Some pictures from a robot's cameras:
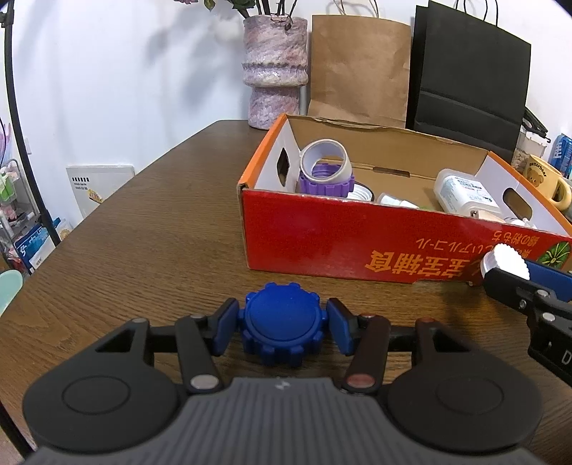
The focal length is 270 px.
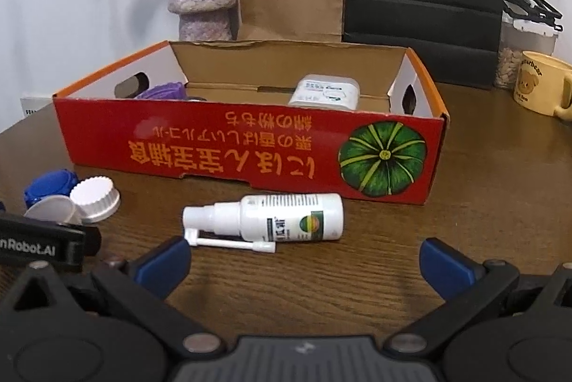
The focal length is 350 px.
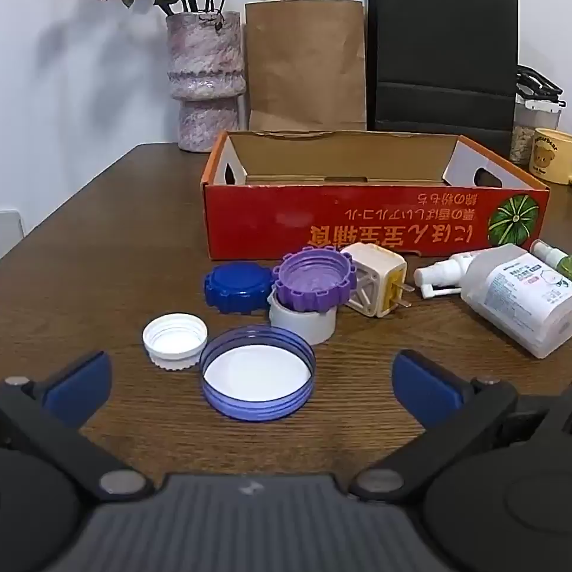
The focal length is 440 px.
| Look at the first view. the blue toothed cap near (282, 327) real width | 44 millimetres. |
